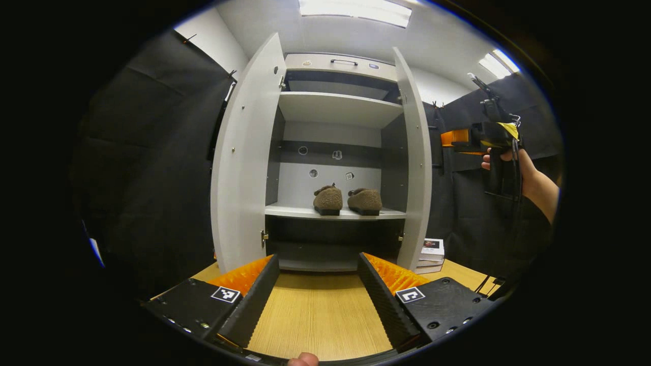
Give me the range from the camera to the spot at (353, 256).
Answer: Depth: 52.6 centimeters.
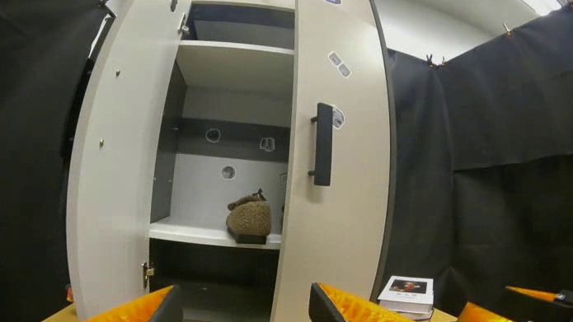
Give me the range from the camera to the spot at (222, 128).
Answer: Depth: 73.0 centimeters.
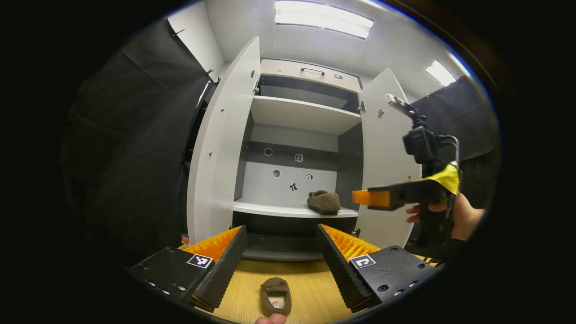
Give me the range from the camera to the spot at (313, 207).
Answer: Depth: 48.2 centimeters.
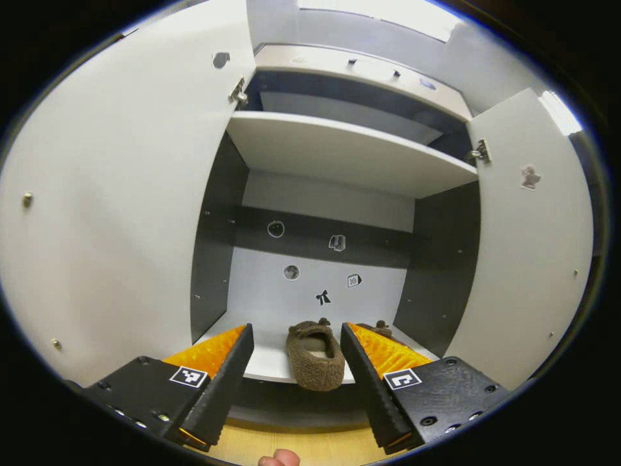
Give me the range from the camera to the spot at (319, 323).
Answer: Depth: 33.6 centimeters.
